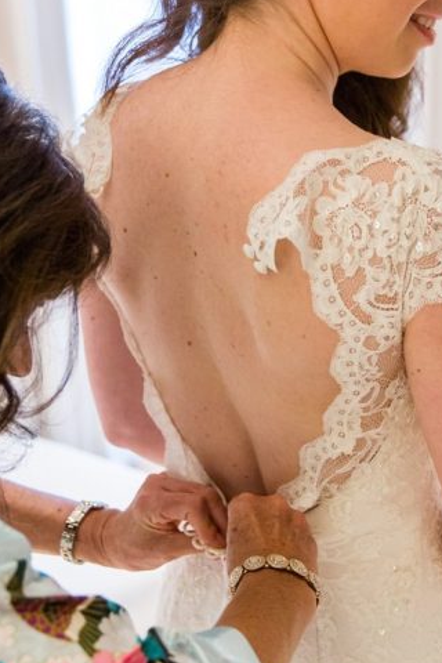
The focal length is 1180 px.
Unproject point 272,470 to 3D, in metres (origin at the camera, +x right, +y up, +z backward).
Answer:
(0.05, -0.14, -1.22)

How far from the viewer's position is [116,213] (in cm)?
122

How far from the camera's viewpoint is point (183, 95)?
1142 millimetres

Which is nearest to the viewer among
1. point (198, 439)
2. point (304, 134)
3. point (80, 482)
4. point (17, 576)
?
point (17, 576)

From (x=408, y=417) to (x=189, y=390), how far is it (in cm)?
24

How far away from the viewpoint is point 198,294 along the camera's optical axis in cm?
116

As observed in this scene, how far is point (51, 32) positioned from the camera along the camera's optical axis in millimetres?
3429

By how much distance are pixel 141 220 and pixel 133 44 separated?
0.27m

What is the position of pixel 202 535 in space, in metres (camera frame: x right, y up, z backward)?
(-0.02, -0.21, -1.25)

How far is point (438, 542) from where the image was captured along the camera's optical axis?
1.24m

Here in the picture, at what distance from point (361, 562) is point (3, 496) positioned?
392 millimetres

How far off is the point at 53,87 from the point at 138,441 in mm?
2162

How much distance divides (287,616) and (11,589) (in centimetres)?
31

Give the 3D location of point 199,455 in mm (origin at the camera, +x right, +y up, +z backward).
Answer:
(-23, -136, -1312)

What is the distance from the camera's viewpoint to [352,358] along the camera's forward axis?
105cm

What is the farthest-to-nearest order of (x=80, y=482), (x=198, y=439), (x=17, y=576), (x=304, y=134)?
1. (x=80, y=482)
2. (x=198, y=439)
3. (x=304, y=134)
4. (x=17, y=576)

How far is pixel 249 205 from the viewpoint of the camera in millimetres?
1061

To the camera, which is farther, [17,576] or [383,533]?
[383,533]

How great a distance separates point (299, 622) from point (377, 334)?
0.26m

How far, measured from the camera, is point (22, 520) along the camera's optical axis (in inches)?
52.6

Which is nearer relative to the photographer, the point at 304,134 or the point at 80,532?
the point at 304,134

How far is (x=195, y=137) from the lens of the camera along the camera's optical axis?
1.11m

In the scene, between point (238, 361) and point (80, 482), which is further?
point (80, 482)
